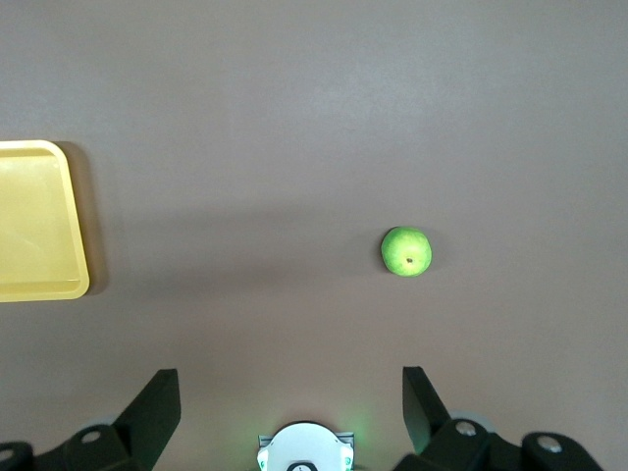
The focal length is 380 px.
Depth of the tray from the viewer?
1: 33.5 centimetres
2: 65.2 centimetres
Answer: 2
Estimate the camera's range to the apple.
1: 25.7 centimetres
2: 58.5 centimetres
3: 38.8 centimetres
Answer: 2
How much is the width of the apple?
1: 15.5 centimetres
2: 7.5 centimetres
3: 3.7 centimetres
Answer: 2
